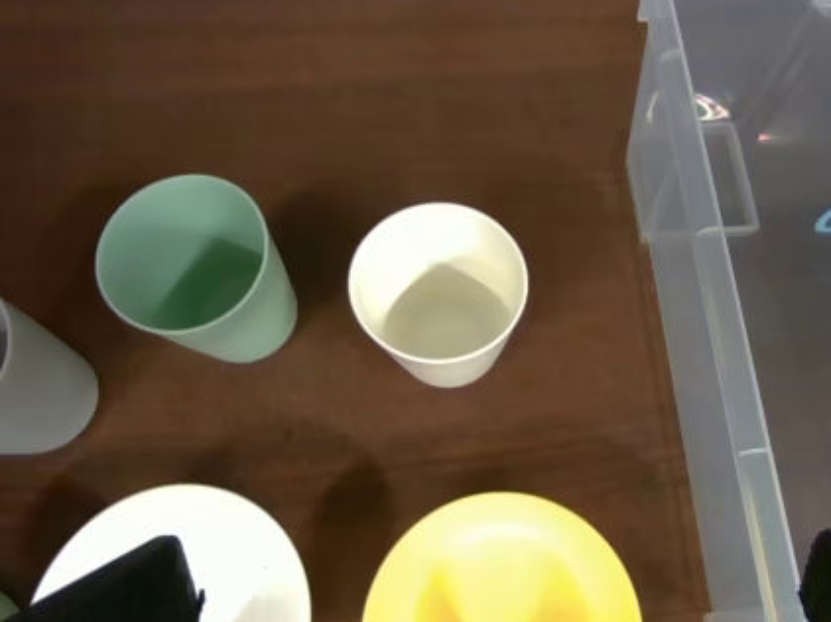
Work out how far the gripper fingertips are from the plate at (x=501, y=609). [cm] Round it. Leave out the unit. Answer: 24
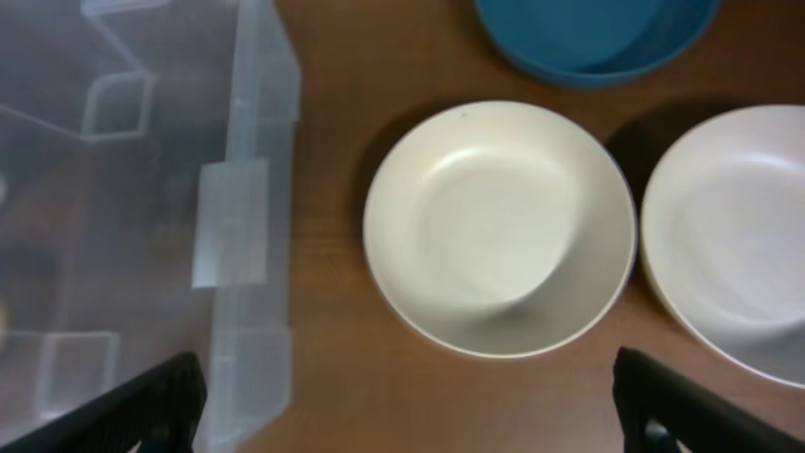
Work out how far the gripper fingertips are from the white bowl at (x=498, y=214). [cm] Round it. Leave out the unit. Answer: 29
